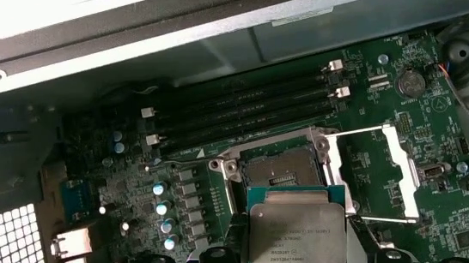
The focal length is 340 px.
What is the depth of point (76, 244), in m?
0.231
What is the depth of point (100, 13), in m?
0.118
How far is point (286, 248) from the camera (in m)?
0.151
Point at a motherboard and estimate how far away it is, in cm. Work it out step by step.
Location: (163, 162)
Opposite edges: (67, 223), (468, 144)
Apparent size = sqrt((468 - 67)^2 + (223 - 144)^2) = 409 px
Physical size: about 30.4 cm
Distance = focal length * physical size / apparent size = 340 * 30.4 / 409 = 25.3 cm
